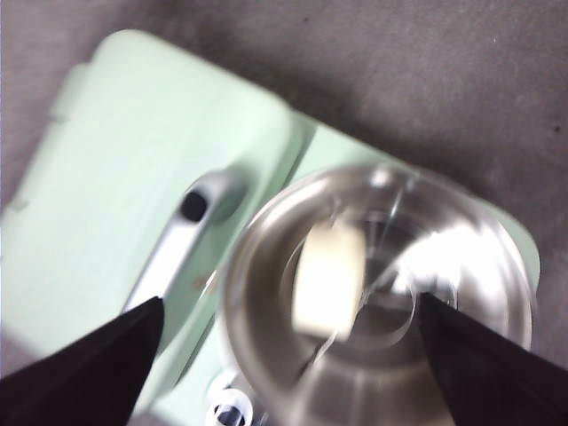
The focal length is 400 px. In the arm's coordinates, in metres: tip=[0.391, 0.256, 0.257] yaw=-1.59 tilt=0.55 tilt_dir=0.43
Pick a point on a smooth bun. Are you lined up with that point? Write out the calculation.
Smooth bun: at (327, 277)
Where the gripper would land: (335, 287)
Gap right in the image ≈ -0.004 m
Gap up in the image ≈ 0.006 m
Image right, in the arm's axes = (cos(yaw), sin(yaw)) = (cos(-1.59), sin(-1.59)) = (-0.019, -1.000)
Image up, in the arm's axes = (-sin(yaw), cos(yaw)) = (1.000, -0.019)
Move = gap right × image right + gap up × image up = -0.004 × (-0.019, -1.000) + 0.006 × (1.000, -0.019) = (0.006, 0.004) m
Target = tip + move = (0.391, 0.256) + (0.006, 0.004) = (0.397, 0.260) m
Length of the move = √(0.006² + 0.004²) = 0.007 m
Lined up (within 0.02 m)? 0.007 < 0.02, so yes
